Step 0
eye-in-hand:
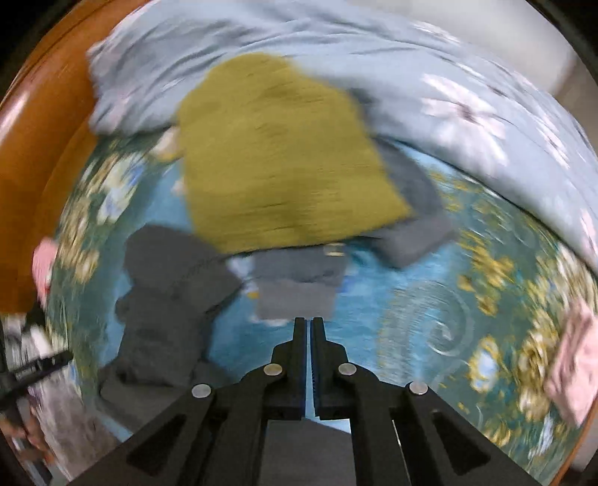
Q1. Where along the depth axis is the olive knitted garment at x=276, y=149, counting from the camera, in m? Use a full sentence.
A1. From the lens, the olive knitted garment at x=276, y=149 is about 0.267 meters away.

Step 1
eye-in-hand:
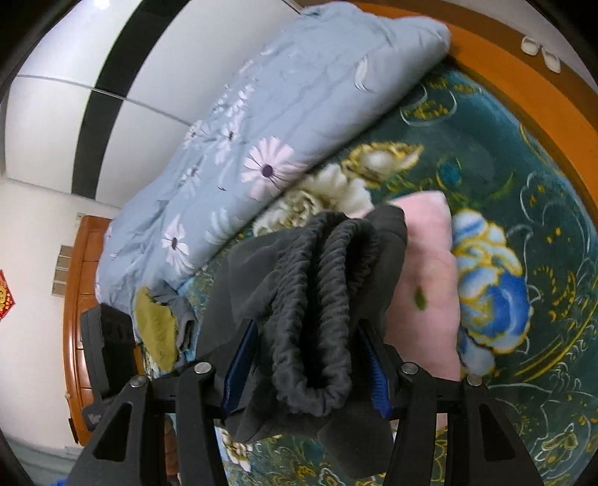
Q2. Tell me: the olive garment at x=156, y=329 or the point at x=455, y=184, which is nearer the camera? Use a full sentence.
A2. For the olive garment at x=156, y=329 versus the point at x=455, y=184, closer to the camera is the point at x=455, y=184.

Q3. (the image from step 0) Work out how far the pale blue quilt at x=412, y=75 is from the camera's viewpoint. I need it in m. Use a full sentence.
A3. From where the picture was taken, the pale blue quilt at x=412, y=75 is about 0.316 meters away.

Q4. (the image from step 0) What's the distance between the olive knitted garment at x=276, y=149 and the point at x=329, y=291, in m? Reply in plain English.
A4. Straight-line distance, the olive knitted garment at x=276, y=149 to the point at x=329, y=291: 0.197 meters.

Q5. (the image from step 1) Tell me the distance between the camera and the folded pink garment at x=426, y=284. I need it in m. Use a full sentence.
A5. The folded pink garment at x=426, y=284 has a depth from the camera of 0.177 meters.

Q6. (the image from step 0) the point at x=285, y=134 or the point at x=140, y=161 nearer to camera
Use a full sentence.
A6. Of the point at x=285, y=134 and the point at x=140, y=161, nearest the camera position is the point at x=285, y=134.

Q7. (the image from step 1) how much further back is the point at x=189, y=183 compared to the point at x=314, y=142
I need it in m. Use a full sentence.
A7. The camera's distance to the point at x=189, y=183 is greater than its distance to the point at x=314, y=142 by 0.359 meters.

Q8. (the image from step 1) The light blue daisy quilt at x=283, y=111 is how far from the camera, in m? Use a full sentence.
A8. The distance between the lens and the light blue daisy quilt at x=283, y=111 is 0.412 meters.

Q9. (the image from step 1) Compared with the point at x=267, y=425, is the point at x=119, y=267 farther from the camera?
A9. yes

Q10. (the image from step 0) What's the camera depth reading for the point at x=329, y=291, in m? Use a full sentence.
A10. Along the camera's viewing axis, the point at x=329, y=291 is 0.302 meters out.

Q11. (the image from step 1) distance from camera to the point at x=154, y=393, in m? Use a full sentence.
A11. The distance from the camera to the point at x=154, y=393 is 0.062 meters.

